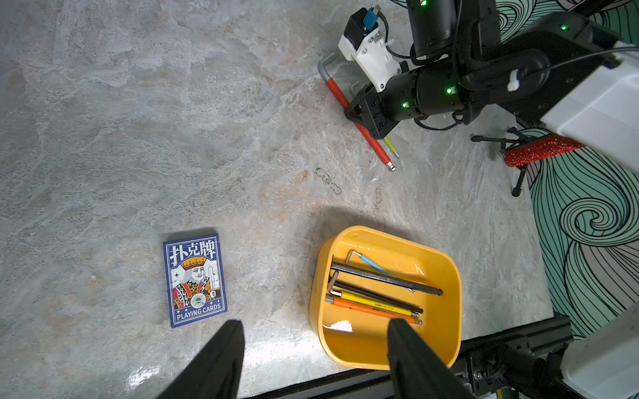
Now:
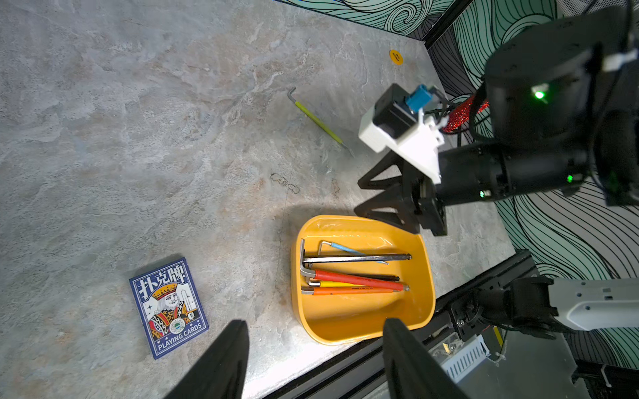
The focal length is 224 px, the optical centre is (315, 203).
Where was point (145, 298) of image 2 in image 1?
[174, 265]
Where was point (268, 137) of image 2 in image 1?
[321, 129]
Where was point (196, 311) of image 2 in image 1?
[218, 291]
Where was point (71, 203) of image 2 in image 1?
[124, 153]
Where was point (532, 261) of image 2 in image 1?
[570, 331]
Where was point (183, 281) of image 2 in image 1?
[212, 258]
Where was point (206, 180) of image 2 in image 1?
[252, 159]
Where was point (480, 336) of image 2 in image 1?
[494, 395]
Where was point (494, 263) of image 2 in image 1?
[527, 321]
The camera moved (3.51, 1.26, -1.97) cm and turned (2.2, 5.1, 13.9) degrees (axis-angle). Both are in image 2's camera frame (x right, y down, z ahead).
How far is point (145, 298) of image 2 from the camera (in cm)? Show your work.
In image 1: (174, 265)
Lens distortion: small
Without the rotation = (174, 265) rotated by (-2.2, -5.1, -13.9) degrees = (164, 316)
Shift in x = 164 − 145 = 19 px
Pixels from centre = 164 − 315 = -151 px
Depth = (focal length × move right − pixels from centre × move ahead) ÷ shift = (224 × 3.51 − (-151) × (-1.97)) ÷ 19 = (786.24 − 297.47) ÷ 19 = 488.77 ÷ 19 = 25.7 cm
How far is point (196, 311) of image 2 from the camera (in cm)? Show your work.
In image 1: (218, 291)
Lens distortion: small
Without the rotation = (218, 291) rotated by (-2.2, -5.1, -13.9) degrees = (218, 329)
Shift in x = 218 − 196 = 22 px
Pixels from centre = 218 − 315 = -97 px
Depth = (focal length × move right − pixels from centre × move ahead) ÷ shift = (224 × 3.51 − (-97) × (-1.97)) ÷ 22 = (786.24 − 191.09) ÷ 22 = 595.15 ÷ 22 = 27.1 cm
